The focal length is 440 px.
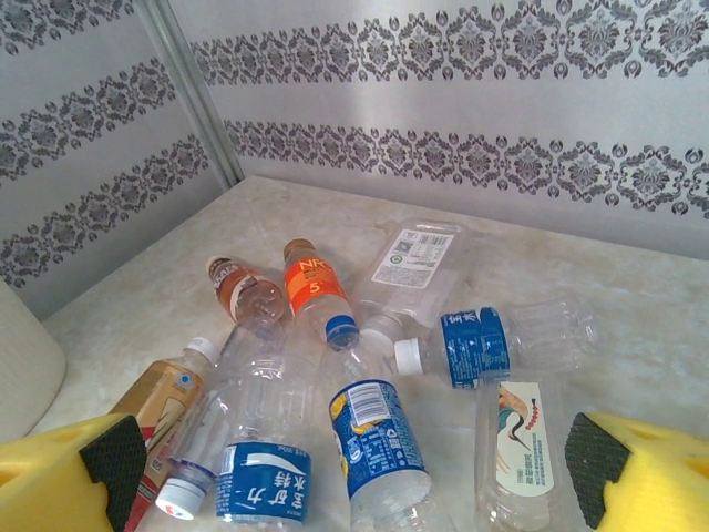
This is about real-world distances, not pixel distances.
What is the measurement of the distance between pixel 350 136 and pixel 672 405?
49.0cm

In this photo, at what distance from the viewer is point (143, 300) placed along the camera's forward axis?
1.965 ft

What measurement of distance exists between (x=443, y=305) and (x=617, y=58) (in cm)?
26.6

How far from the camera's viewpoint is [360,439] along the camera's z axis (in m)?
0.299

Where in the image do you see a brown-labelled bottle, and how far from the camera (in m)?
[161, 399], 0.371 m

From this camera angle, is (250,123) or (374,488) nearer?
(374,488)

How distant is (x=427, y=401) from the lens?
0.376m

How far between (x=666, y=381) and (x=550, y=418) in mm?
134

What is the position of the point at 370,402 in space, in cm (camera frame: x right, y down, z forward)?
(1.2, 9.7, 31.9)

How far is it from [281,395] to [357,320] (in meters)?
0.114

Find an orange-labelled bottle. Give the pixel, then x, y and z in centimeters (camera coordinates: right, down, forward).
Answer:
[310,284], at (-4.4, 1.4, 43.7)

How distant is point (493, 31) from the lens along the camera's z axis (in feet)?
1.396

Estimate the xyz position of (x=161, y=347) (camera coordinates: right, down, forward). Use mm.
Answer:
(-230, 91, 514)

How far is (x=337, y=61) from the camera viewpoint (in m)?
0.560

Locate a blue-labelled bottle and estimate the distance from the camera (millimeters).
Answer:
(377, 443), 293 millimeters

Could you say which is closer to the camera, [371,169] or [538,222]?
[538,222]

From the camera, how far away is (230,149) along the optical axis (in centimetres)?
82.8

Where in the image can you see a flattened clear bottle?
(521, 443)

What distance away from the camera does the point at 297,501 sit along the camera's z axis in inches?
11.82

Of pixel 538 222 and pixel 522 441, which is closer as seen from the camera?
pixel 522 441

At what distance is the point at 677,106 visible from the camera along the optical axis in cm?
37.4
